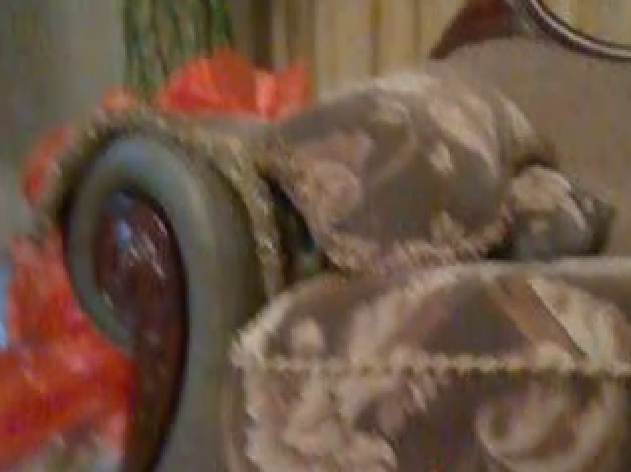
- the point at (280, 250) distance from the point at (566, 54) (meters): 0.89
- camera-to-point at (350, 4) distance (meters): 2.42
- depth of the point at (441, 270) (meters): 0.72
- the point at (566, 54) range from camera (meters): 1.43
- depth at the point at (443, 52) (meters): 1.61
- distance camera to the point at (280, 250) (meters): 0.87
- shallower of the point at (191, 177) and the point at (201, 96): point at (191, 177)
